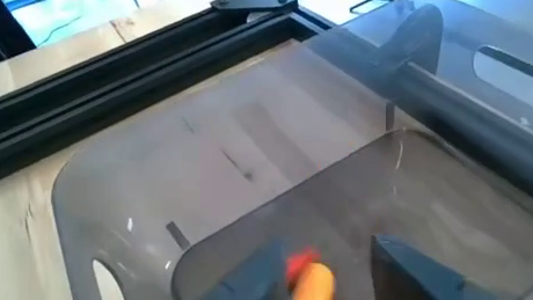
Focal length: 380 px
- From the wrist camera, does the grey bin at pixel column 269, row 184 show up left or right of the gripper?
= left
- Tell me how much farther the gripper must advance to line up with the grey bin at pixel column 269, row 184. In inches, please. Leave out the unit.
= 4.7
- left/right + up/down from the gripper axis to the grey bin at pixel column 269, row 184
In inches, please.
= left by 1.2 / down by 1.0
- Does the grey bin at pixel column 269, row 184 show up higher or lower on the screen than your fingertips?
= higher
